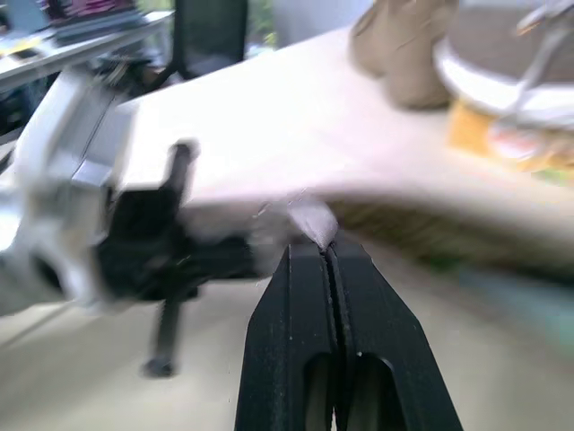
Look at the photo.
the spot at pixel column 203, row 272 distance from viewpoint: 17.0 centimetres
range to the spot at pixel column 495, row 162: 33.2 centimetres
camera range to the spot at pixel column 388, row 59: 43.0 centimetres
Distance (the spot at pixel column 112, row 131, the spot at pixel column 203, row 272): 7.4 centimetres
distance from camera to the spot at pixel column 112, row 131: 14.5 centimetres
